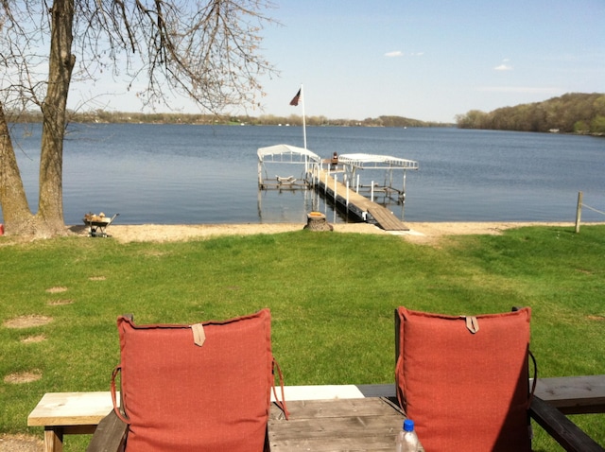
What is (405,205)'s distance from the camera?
1282 inches

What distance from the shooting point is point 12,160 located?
1201 cm

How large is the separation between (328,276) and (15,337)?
16.3ft

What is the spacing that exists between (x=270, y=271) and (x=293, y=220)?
17.1 metres

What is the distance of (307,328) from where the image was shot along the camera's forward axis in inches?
262

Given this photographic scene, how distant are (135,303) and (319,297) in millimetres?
2585

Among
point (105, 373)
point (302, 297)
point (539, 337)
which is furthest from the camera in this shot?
point (302, 297)

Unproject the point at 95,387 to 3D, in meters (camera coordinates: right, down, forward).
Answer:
(-1.85, 1.45, 4.99)

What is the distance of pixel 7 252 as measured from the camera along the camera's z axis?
10773 millimetres

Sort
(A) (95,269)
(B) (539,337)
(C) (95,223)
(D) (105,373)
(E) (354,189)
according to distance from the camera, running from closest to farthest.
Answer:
(D) (105,373) → (B) (539,337) → (A) (95,269) → (C) (95,223) → (E) (354,189)

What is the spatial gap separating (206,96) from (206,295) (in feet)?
15.8

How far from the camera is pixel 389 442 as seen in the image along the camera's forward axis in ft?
8.30

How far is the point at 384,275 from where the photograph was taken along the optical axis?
31.5ft

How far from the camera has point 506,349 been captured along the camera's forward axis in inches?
111

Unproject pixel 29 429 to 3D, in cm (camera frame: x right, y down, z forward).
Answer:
(-202, 151, 411)

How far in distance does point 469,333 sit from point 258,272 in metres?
7.18

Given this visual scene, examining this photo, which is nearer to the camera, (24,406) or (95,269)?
(24,406)

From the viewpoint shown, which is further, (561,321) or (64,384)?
(561,321)

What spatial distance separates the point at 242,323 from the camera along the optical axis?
2768mm

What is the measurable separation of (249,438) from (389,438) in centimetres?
68

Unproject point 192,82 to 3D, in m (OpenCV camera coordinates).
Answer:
(-2.27, -2.95, 11.45)

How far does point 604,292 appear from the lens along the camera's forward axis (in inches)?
334
